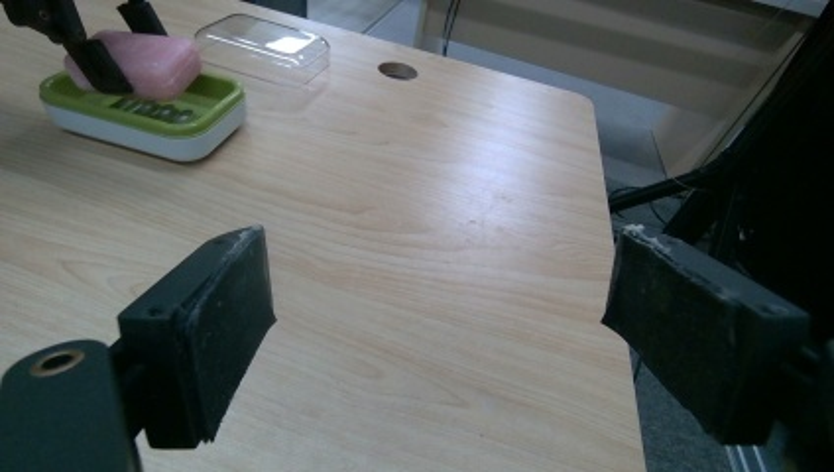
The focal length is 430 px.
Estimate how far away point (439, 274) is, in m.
0.30
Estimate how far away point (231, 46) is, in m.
0.45
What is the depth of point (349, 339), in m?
0.25
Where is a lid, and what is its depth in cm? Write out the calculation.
Location: (246, 44)
Endpoints: (198, 31), (325, 67)
Apparent size = √((325 − 198)² + (67 − 31)²) = 132 px
Real size ≈ 13.6 cm
Distance = focal length × real size ÷ apparent size = 430 × 13.6 ÷ 132 = 44.3 cm
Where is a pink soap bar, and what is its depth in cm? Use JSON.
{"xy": [158, 59], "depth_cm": 30.7}
